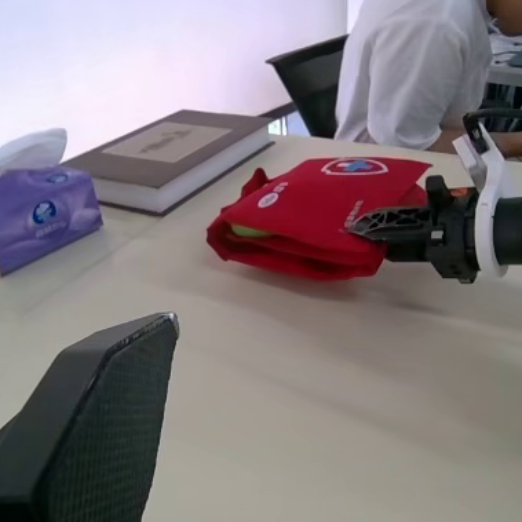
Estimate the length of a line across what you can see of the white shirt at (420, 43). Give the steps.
True size ≈ 23.5 cm
Endpoints: (349, 34), (490, 52)
Apparent size = √((490 - 349)² + (52 - 34)²) = 142 px
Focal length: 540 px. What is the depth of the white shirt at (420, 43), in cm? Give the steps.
Distance from the camera = focal length × true size / apparent size = 540 × 23.5 / 142 = 89.4 cm
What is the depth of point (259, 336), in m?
0.398
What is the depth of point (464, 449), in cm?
30.8
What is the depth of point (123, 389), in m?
0.076
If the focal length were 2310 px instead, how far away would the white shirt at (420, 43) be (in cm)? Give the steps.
Distance from the camera = focal length × true size / apparent size = 2310 × 23.5 / 142 = 382.3 cm
